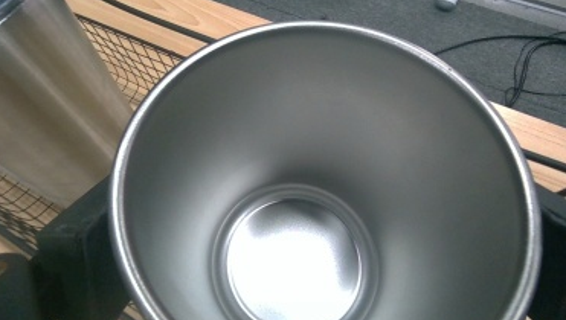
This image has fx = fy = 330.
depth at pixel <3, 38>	13.1 cm
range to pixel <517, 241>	6.4 cm
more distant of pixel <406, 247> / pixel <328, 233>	pixel <328, 233>
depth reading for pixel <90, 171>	21.2 cm
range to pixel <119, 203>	6.1 cm
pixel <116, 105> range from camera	20.9 cm
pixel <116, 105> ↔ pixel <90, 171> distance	4.6 cm
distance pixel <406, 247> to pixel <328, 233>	2.9 cm
